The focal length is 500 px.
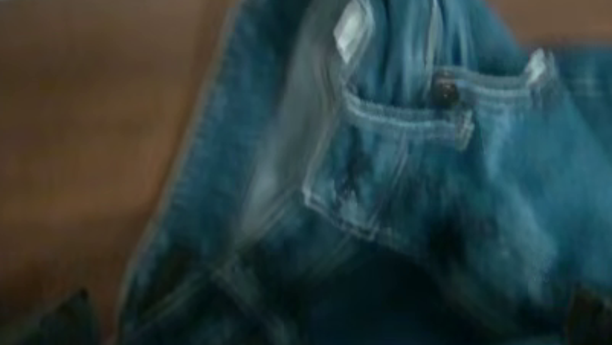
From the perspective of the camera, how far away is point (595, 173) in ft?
0.670

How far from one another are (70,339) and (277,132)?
0.590 feet

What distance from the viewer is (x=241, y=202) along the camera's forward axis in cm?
26.2

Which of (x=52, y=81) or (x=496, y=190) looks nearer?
(x=496, y=190)

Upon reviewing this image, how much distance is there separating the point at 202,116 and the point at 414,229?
130 mm

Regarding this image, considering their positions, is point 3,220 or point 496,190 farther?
point 3,220

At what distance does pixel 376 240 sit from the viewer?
227 mm

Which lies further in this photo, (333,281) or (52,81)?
(52,81)

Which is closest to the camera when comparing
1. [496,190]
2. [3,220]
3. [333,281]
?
[496,190]

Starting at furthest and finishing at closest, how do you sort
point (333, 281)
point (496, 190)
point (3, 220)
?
point (3, 220), point (333, 281), point (496, 190)

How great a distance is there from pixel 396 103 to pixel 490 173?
4.9cm

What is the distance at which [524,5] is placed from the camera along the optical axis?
26.1cm

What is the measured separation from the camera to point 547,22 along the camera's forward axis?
10.14 inches

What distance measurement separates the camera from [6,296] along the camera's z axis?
280mm

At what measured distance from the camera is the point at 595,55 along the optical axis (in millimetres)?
250

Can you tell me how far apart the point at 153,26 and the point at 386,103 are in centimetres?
16.5

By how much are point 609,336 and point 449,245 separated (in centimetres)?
13.6

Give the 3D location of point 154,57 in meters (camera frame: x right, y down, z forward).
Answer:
(-0.088, -0.068, 0.291)

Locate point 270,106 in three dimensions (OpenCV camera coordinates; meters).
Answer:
(-0.018, -0.036, 0.264)

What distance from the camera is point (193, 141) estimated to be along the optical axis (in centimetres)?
27.4

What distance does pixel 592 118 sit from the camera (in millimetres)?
244

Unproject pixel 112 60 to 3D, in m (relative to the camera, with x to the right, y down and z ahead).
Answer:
(-0.114, -0.067, 0.295)

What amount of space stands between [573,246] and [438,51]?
0.325 ft
